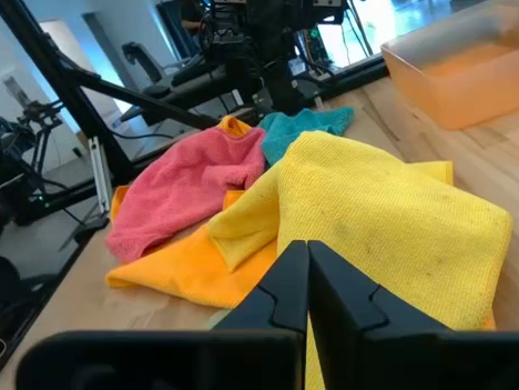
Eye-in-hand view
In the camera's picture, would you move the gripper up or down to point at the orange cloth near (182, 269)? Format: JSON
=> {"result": "down"}
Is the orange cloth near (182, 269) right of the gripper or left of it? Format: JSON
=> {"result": "left"}
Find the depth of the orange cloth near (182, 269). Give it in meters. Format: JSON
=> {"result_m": 0.36}
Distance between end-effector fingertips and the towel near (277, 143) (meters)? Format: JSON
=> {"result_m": 0.34}
